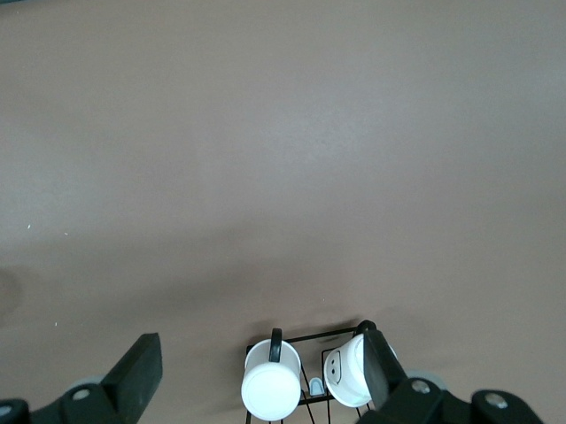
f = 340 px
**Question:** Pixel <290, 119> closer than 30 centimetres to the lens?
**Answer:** no

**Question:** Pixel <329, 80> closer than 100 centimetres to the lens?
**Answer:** yes

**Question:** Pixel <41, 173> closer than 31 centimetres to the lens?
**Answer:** no

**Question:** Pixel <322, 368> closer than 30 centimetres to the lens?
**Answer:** no

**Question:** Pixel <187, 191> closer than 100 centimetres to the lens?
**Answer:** yes

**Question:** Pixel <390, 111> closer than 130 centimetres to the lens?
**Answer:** yes

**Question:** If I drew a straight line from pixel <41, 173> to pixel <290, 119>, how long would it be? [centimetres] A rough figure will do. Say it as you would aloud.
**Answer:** forty-four centimetres

